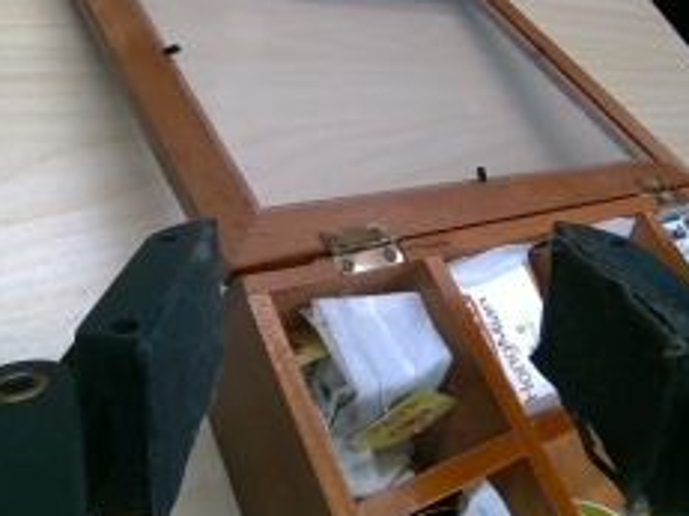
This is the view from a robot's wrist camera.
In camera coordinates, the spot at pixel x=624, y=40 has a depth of 50.1 cm.
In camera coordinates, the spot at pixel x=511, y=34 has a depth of 37.0 cm.
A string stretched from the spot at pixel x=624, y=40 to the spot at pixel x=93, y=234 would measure 44.7 cm.
